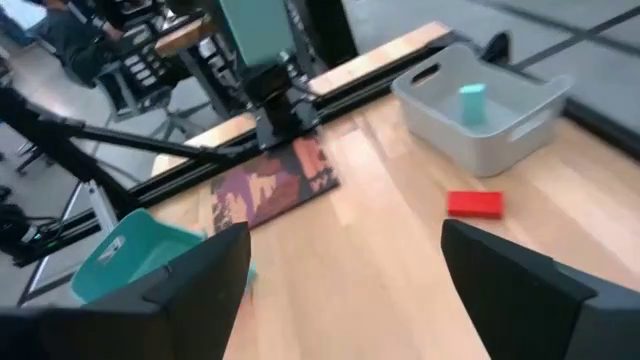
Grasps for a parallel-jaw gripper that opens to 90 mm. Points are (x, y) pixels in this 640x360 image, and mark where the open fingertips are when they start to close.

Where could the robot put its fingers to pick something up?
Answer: [[441, 206], [511, 208]]

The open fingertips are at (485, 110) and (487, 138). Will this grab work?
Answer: No

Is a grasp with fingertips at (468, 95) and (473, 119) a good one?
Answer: Yes

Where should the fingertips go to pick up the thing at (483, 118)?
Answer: [[444, 110], [501, 103]]

